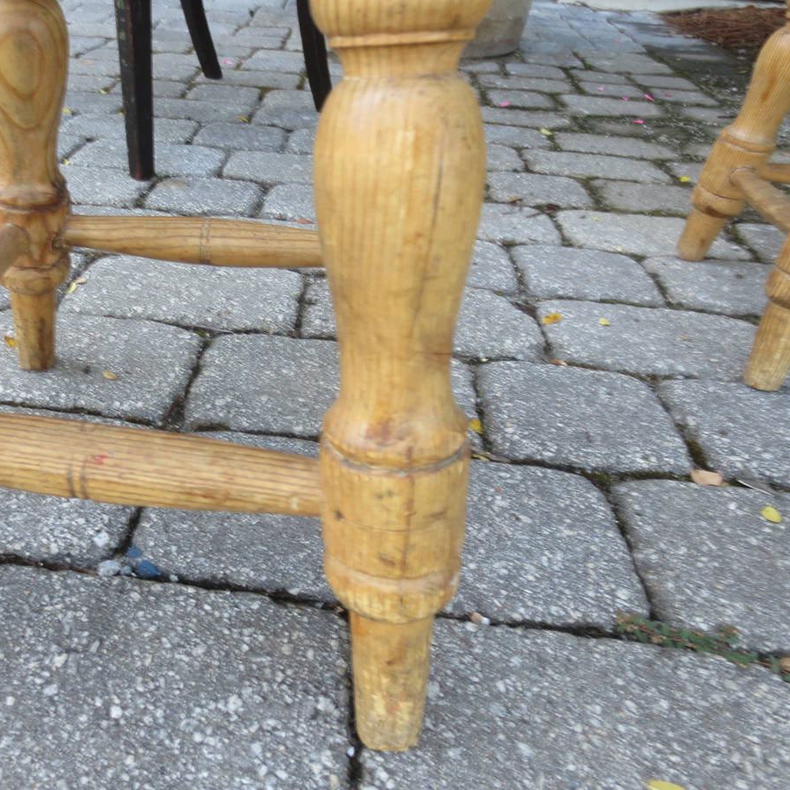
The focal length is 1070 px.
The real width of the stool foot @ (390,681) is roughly 0.030 meters.
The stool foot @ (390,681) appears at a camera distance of 0.437 meters.
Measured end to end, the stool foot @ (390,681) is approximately 0.051 meters.
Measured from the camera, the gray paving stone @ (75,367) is 0.732 meters away.
